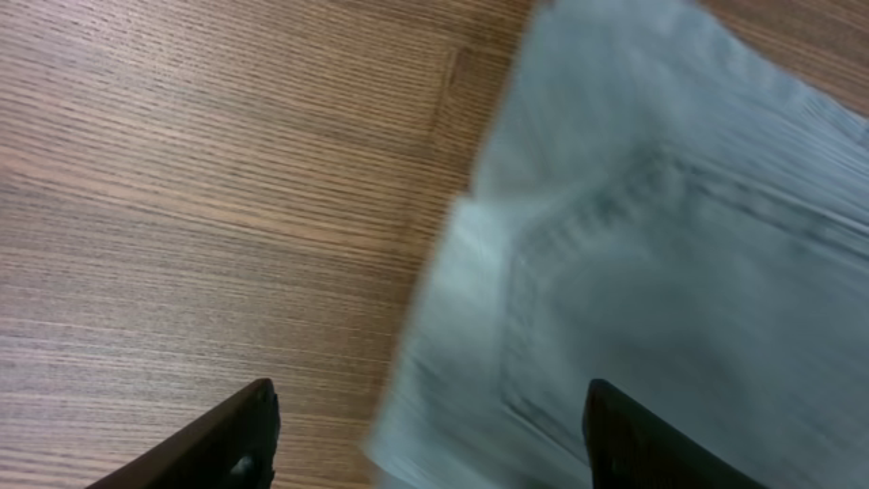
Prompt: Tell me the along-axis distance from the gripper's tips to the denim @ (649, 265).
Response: That'd be 119mm.

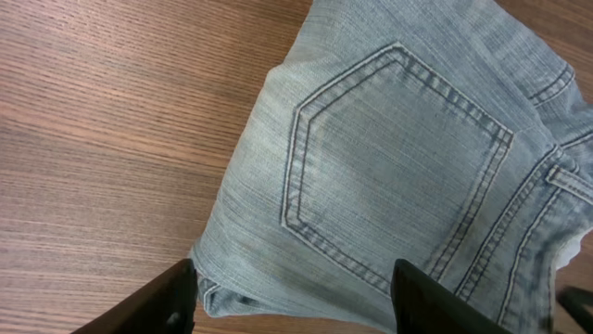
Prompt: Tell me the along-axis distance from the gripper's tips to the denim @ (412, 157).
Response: That'd be 113mm.

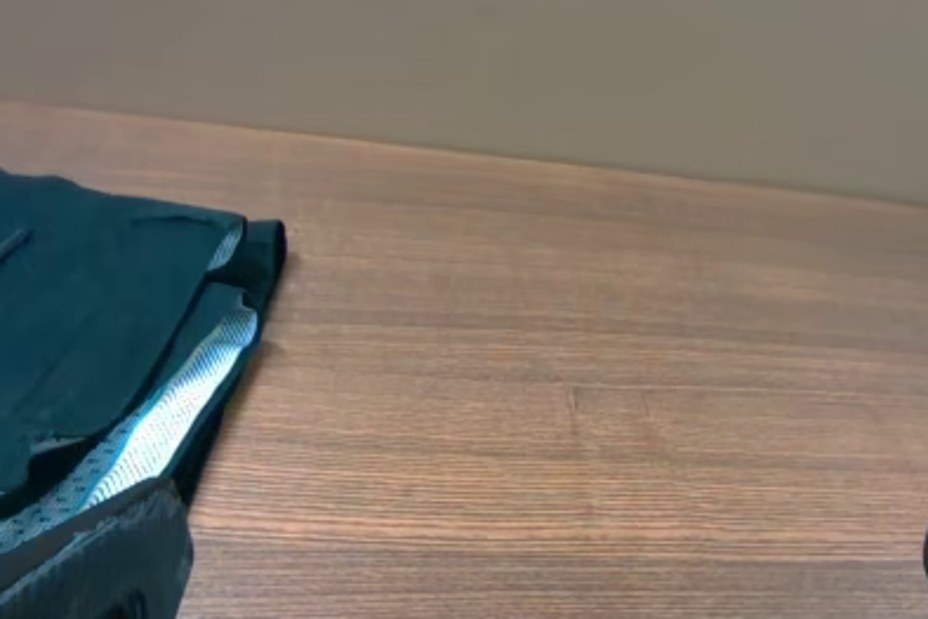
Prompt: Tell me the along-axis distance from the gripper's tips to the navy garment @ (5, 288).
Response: That'd be 216mm.

